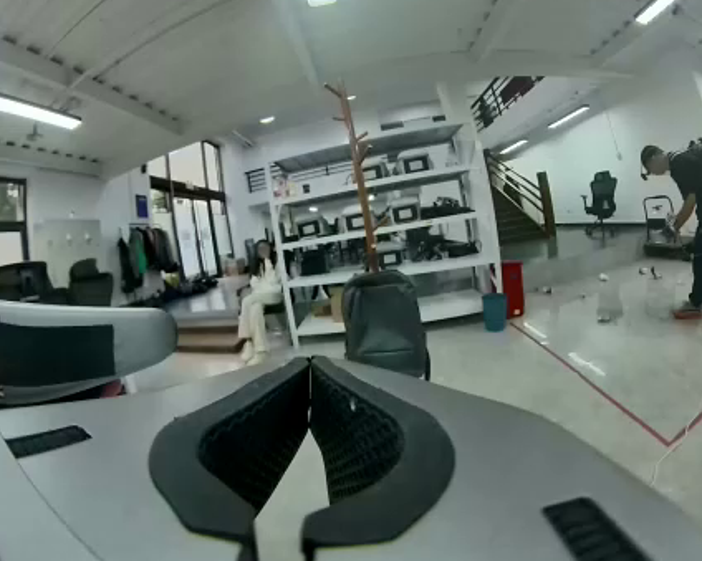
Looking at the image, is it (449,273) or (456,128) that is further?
(449,273)

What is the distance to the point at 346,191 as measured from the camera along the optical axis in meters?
2.144

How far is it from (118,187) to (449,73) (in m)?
5.383

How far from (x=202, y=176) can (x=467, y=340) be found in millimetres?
7270

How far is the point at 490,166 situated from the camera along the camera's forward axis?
5647 mm

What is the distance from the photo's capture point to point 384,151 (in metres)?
2.409

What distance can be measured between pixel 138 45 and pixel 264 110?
156.2cm

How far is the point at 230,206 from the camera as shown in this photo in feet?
23.289

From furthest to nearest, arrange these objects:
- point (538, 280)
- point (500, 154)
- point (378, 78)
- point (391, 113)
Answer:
point (500, 154)
point (391, 113)
point (538, 280)
point (378, 78)

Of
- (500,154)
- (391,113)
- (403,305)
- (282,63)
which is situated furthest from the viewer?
(500,154)

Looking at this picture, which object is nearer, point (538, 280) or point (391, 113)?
point (538, 280)

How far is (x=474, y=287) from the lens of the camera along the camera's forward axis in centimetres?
275.2

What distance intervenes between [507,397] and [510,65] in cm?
341.8

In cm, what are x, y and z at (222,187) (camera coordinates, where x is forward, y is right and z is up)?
(688.4, -405.5, 289.8)

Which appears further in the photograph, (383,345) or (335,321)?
(335,321)

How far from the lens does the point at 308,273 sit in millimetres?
2523

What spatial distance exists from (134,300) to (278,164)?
3397 millimetres

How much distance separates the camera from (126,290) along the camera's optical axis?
3102 millimetres

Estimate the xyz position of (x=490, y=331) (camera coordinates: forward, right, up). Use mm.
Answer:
(2104, 1212, -465)

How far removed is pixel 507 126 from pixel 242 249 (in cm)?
790.3

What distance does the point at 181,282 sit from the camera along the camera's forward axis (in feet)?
15.967

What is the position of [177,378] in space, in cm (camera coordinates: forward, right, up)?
(191.9, -152.3, -95.2)

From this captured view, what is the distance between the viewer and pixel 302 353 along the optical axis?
7.574ft
